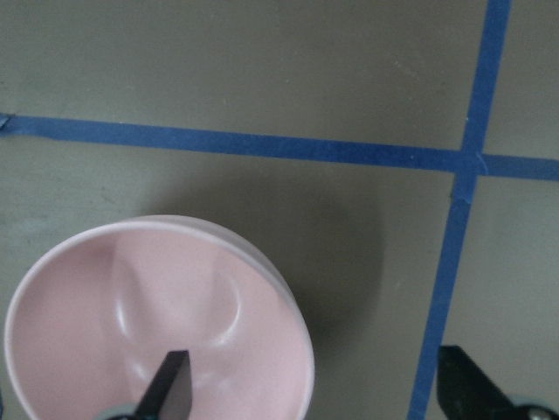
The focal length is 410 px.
Of the spot at pixel (484,146) and the spot at pixel (359,339), which has the smaller depth? The spot at pixel (484,146)
Looking at this photo, what's the depth of the spot at pixel (165,112)? 0.181 m
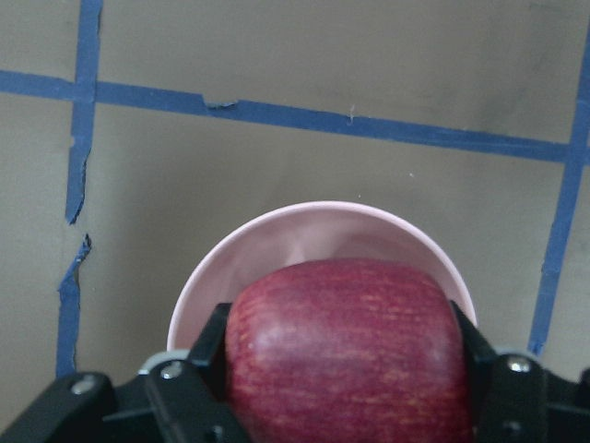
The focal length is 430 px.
Of the spot at pixel (220,50) and the spot at pixel (395,296), which has the smaller depth? The spot at pixel (395,296)
Looking at this photo, what's the depth of the spot at pixel (304,265)? 0.139 m
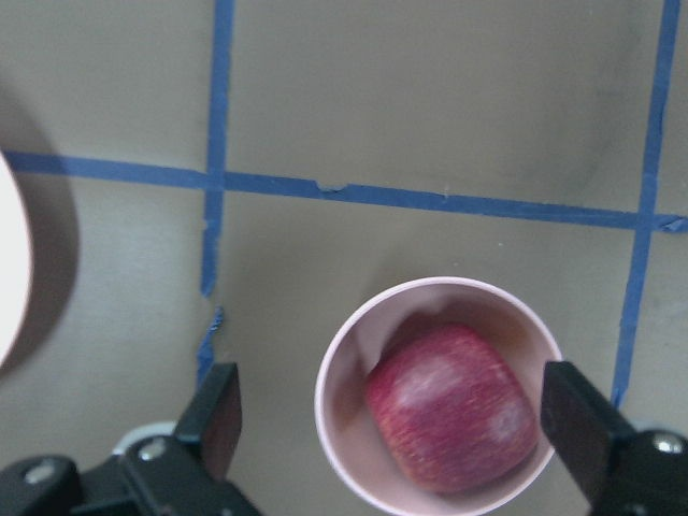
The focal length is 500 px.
Looking at this photo, what's the depth of the spot at pixel (166,298)? 0.269 m
